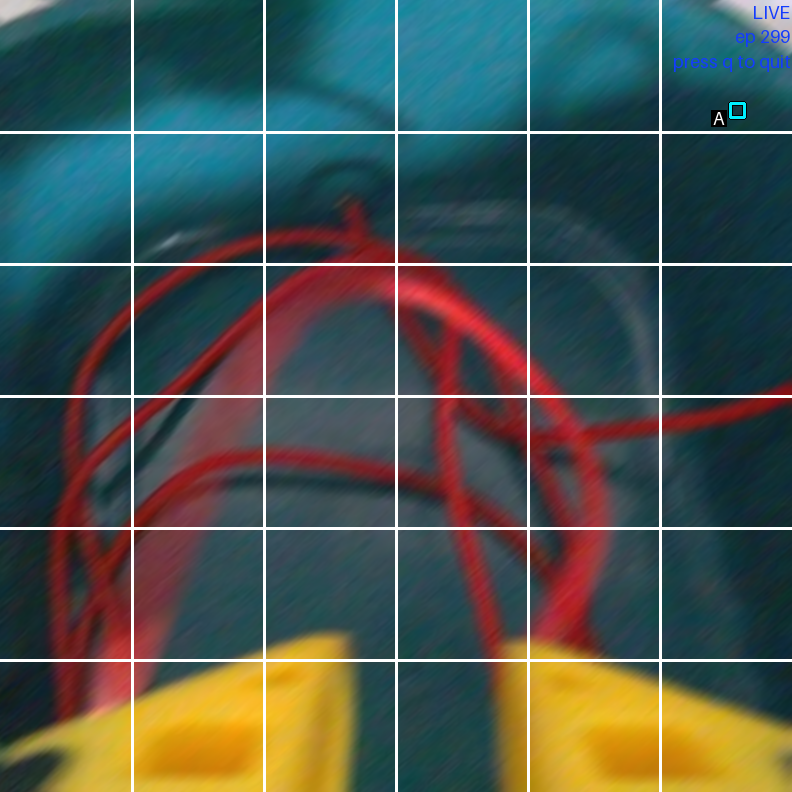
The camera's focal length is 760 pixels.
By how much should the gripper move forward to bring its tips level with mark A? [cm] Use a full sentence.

Along the tool axis, mark A sits beyond the tool tip by 7.6 cm.

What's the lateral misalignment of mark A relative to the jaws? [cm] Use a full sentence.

The left-right offset of mark A with respect to the end effector is 5.7 cm to the right.

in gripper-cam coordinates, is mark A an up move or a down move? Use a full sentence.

In the camera picture, the vertical way to aim at mark A is up.

